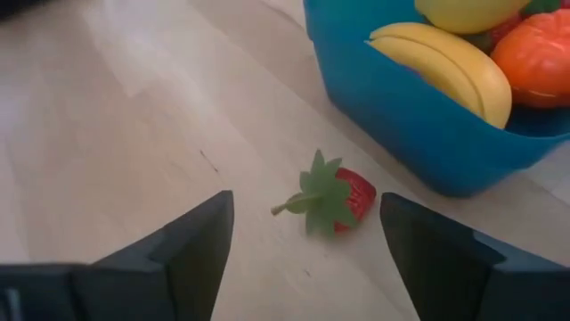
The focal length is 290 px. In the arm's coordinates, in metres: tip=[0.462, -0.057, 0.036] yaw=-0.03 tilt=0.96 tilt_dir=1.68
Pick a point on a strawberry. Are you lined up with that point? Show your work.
Strawberry: at (335, 201)
Spot straight below the gripper: (323, 246)
Offset right in the image ≈ 0.008 m
Offset up in the image ≈ 0.012 m
Image right, in the arm's axes = (cos(yaw), sin(yaw)) = (cos(-0.03), sin(-0.03)) = (1.000, -0.030)
Image up, in the arm's axes = (-sin(yaw), cos(yaw)) = (0.030, 1.000)
Move = offset right × image right + offset up × image up = 0.008 × (1.000, -0.030) + 0.012 × (0.030, 1.000) = (0.008, 0.012) m
New position = tip + move = (0.462, -0.057) + (0.008, 0.012) = (0.470, -0.045) m
Length of the move = √(0.008² + 0.012²) = 0.014 m
Lined up (within 0.02 m)? 0.014 < 0.02, so yes
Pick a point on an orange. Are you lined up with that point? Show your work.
Orange: at (533, 58)
Spot straight below the gripper: (323, 246)
Offset right in the image ≈ 0.114 m
Offset up in the image ≈ 0.077 m
Image right, in the arm's axes = (cos(yaw), sin(yaw)) = (cos(-0.03), sin(-0.03)) = (1.000, -0.030)
Image up, in the arm's axes = (-sin(yaw), cos(yaw)) = (0.030, 1.000)
Move = offset right × image right + offset up × image up = 0.114 × (1.000, -0.030) + 0.077 × (0.030, 1.000) = (0.116, 0.074) m
New position = tip + move = (0.462, -0.057) + (0.116, 0.074) = (0.578, 0.017) m
Length of the move = √(0.116² + 0.074²) = 0.138 m
Lined up (within 0.02 m)? 0.138 ≥ 0.02, so no
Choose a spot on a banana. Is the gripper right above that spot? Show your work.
Banana: at (449, 54)
Spot straight below the gripper: (323, 246)
Offset right in the image ≈ 0.075 m
Offset up in the image ≈ 0.083 m
Image right, in the arm's axes = (cos(yaw), sin(yaw)) = (cos(-0.03), sin(-0.03)) = (1.000, -0.030)
Image up, in the arm's axes = (-sin(yaw), cos(yaw)) = (0.030, 1.000)
Move = offset right × image right + offset up × image up = 0.075 × (1.000, -0.030) + 0.083 × (0.030, 1.000) = (0.077, 0.081) m
New position = tip + move = (0.462, -0.057) + (0.077, 0.081) = (0.539, 0.024) m
Length of the move = √(0.077² + 0.081²) = 0.112 m
Lined up (within 0.02 m)? 0.112 ≥ 0.02, so no
